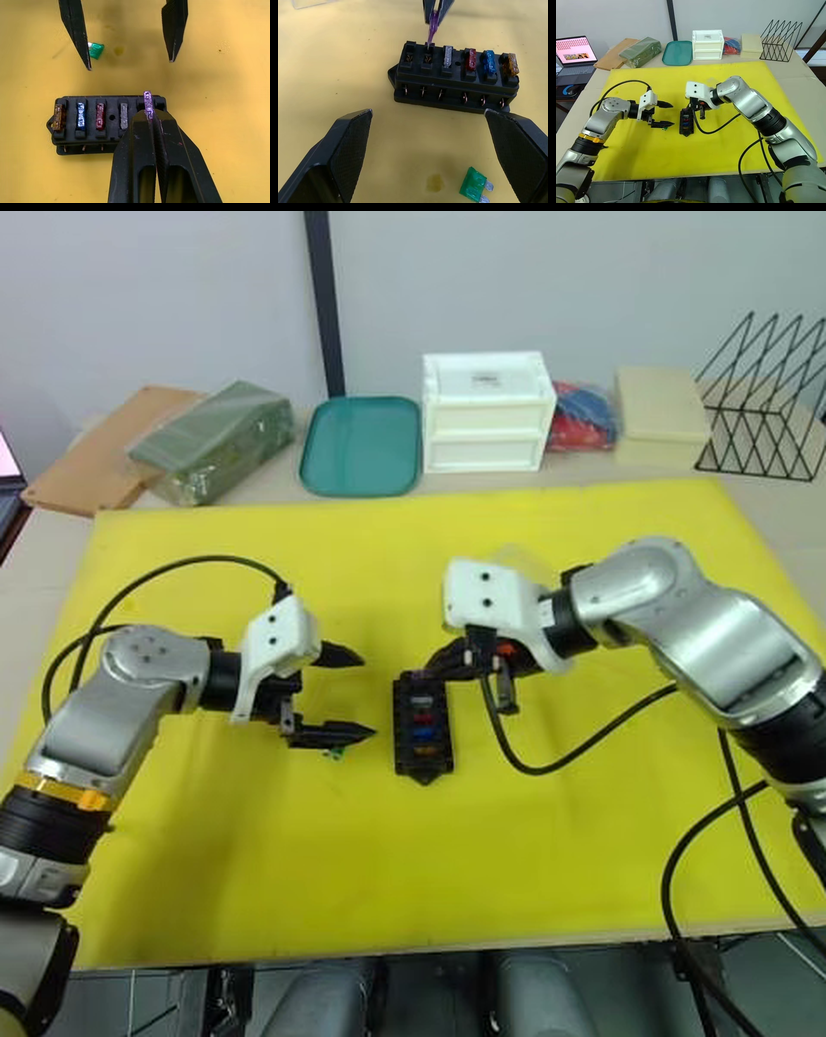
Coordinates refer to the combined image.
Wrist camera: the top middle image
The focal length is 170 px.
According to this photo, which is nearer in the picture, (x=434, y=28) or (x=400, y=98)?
(x=434, y=28)

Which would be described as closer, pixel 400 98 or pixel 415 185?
pixel 415 185

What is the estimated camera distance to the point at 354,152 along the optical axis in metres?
0.07

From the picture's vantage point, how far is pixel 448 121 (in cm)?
13.3

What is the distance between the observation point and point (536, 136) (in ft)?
0.21

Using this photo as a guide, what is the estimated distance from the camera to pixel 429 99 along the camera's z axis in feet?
0.44

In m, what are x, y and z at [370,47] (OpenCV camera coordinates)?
(-0.045, -0.056, 0.175)

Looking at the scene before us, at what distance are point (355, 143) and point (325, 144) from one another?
0.65 inches

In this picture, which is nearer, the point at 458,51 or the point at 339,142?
the point at 339,142

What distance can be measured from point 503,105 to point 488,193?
0.07 metres

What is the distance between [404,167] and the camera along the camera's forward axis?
0.367 ft

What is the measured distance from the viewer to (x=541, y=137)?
0.211 feet

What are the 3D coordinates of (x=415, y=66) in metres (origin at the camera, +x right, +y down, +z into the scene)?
(0.002, -0.026, 0.126)

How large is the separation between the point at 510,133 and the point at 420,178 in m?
0.06

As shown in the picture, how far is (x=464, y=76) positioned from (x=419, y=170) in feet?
0.24

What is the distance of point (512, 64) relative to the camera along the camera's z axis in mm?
120

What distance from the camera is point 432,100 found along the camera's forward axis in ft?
0.44
